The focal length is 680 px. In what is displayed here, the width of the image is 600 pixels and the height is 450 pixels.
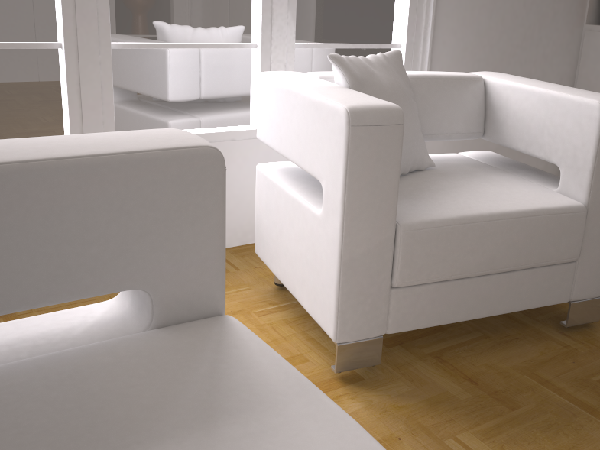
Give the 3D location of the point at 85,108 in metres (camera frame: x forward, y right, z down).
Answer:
(2.57, -0.80, -0.44)

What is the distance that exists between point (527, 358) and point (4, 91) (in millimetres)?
2037

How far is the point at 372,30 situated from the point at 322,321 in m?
1.67

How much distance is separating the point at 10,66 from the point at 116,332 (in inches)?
60.4

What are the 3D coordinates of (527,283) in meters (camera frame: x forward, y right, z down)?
(2.24, 0.76, 0.19)

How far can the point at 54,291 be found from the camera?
1.17 m

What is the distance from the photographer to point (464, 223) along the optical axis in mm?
2040

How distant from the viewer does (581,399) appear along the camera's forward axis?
201 centimetres

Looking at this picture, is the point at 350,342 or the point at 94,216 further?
the point at 350,342

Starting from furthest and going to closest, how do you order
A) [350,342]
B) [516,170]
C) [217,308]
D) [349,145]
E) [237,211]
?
[237,211] > [516,170] > [350,342] > [349,145] > [217,308]

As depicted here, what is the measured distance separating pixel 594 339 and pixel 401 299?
816 millimetres

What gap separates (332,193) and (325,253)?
191 millimetres

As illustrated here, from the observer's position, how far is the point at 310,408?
104cm

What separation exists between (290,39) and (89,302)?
1372 mm

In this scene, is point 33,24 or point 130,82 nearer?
point 33,24

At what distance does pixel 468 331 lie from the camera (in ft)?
7.87

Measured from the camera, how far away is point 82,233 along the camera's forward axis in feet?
3.82

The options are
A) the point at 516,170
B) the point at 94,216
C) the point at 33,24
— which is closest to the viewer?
the point at 94,216

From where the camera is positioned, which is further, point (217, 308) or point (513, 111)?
point (513, 111)

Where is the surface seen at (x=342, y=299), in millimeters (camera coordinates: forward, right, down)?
(1973, 123, 216)

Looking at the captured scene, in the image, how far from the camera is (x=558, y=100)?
90.7 inches

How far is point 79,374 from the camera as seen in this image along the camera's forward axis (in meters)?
1.11

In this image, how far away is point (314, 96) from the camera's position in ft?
6.54
